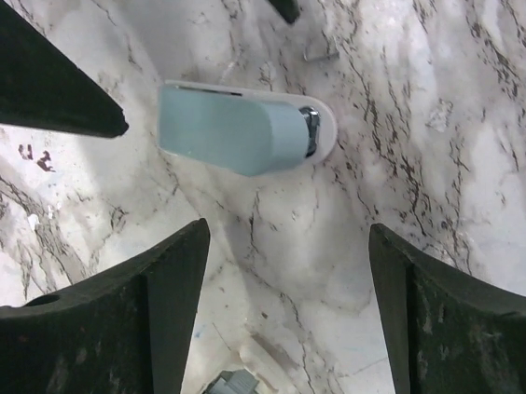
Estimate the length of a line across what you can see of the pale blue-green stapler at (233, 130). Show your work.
Real span: about 6.6 cm
Opposite edges: (159, 122), (334, 142)
Span in pixels = sqrt((334 - 159)^2 + (142 - 122)^2) = 176 px
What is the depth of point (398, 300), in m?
0.104
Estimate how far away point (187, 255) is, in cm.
12.4
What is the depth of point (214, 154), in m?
0.110
